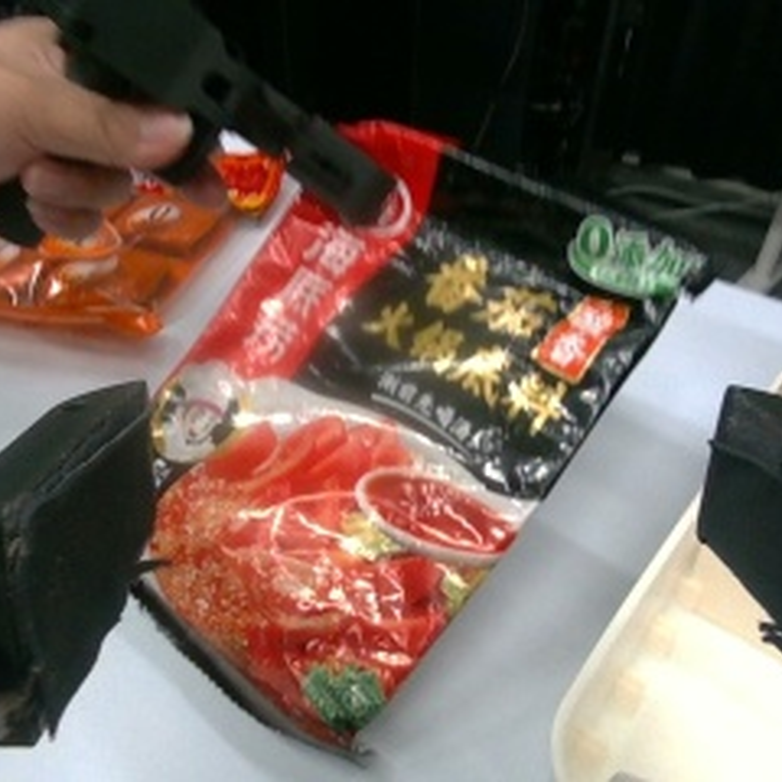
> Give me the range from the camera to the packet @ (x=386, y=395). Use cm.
I'd say 23.8 centimeters.
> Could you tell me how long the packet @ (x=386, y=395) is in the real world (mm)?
It measures roughly 190 millimeters.
